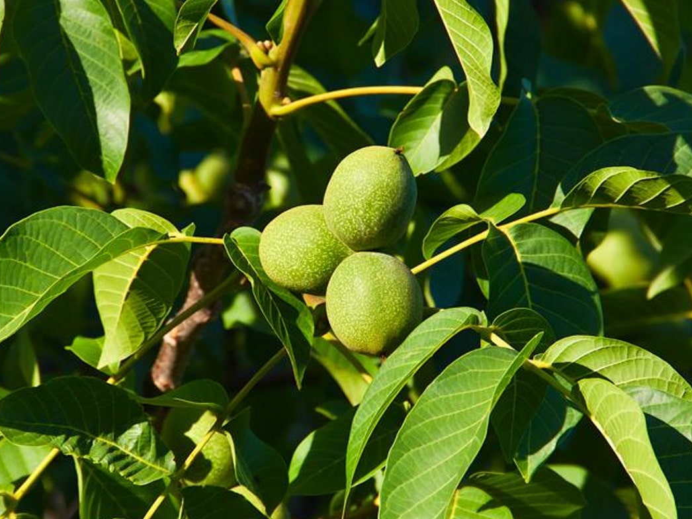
Question: Width across the cluster of walnuts, please. (Unit: m)
Answer: 0.065 metres

Question: Width across the unripe walnut fruit located at x=370, y=198, please. (Unit: m)
Answer: 0.040 metres

